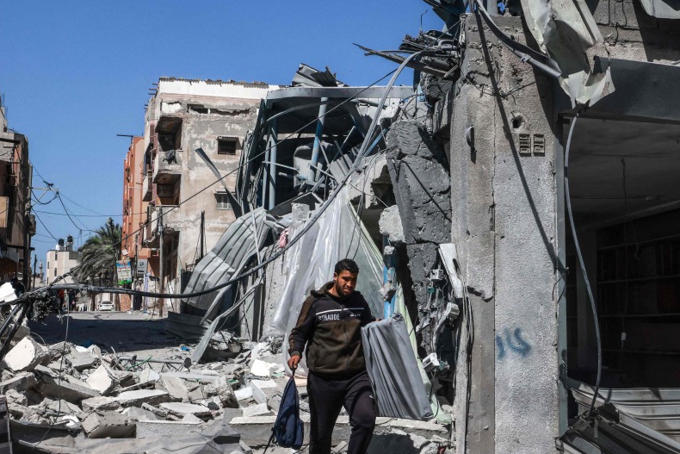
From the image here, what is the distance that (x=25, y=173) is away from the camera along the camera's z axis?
45803 millimetres

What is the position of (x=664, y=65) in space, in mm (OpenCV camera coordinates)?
(2234, -1107, 5601)

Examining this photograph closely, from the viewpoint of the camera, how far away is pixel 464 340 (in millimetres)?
5564

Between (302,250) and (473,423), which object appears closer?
(473,423)

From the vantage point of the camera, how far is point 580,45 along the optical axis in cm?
516

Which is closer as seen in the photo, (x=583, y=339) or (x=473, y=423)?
(x=473, y=423)

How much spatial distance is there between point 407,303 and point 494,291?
2.47 meters

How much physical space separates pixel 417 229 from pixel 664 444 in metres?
2.51

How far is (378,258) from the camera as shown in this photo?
1003 cm

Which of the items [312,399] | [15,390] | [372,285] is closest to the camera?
[312,399]

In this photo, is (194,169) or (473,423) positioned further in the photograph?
(194,169)

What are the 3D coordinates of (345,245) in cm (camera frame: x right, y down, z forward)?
(7, 22, 1022)

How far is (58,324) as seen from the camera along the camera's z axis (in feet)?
62.4

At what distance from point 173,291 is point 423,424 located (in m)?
33.5

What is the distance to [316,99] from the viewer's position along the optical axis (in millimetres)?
15378

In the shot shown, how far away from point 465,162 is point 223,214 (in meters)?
33.1

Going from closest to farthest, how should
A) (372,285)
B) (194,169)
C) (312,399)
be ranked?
1. (312,399)
2. (372,285)
3. (194,169)

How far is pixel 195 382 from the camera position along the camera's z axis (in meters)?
9.62

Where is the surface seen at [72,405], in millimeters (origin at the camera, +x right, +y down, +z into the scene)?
(-2651, 1766, 8108)

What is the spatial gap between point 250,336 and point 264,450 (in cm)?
770

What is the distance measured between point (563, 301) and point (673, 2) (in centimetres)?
234

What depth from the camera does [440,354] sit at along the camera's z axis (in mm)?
6461

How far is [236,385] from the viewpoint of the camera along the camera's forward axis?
9577 millimetres
